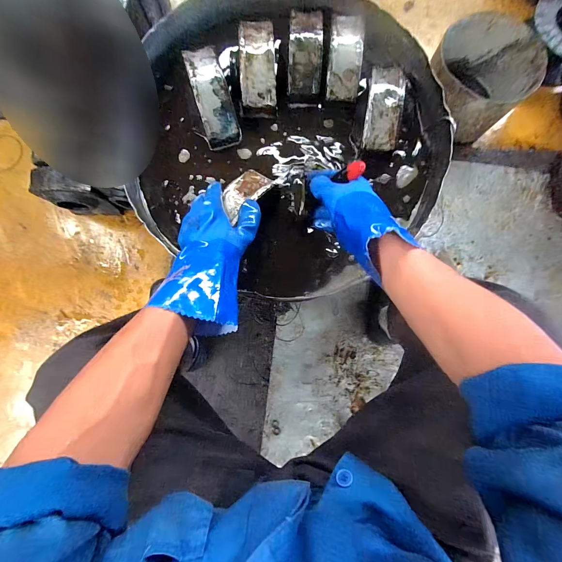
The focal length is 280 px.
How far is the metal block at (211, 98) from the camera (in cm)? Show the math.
Endpoints: (197, 49), (227, 148)
Physical size ≈ 18.4 cm
Size in pixels = √((227 - 197)² + (148 - 49)²) = 103 px
Depth = focal length · physical size / size in pixels = 280 · 18.4 / 103 = 50.0 cm
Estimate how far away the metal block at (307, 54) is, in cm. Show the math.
Endpoints: (307, 12), (303, 98)
Physical size ≈ 15.7 cm
Size in pixels = √((307 - 303)² + (98 - 12)²) = 86 px
Depth = focal length · physical size / size in pixels = 280 · 15.7 / 86 = 51.1 cm
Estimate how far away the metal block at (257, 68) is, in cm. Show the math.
Endpoints: (255, 21), (259, 116)
Physical size ≈ 17.1 cm
Size in pixels = √((259 - 255)² + (116 - 21)²) = 95 px
Depth = focal length · physical size / size in pixels = 280 · 17.1 / 95 = 50.4 cm
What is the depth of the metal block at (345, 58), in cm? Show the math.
Endpoints: (348, 16), (341, 101)
Physical size ≈ 15.4 cm
Size in pixels = √((348 - 341)² + (101 - 16)²) = 85 px
Depth = focal length · physical size / size in pixels = 280 · 15.4 / 85 = 50.7 cm
